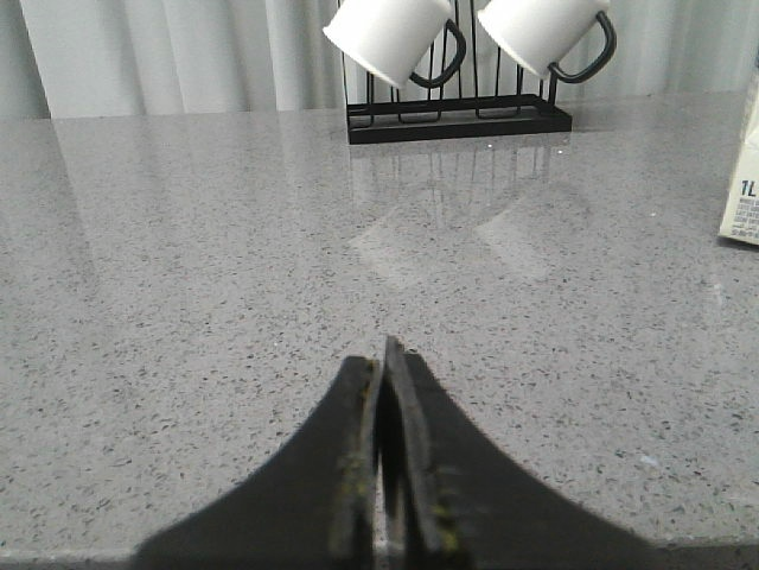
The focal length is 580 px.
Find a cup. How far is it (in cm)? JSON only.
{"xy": [536, 30], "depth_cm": 52.0}
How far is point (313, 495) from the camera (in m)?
0.067
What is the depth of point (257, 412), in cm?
22.6
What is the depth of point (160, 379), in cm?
24.7
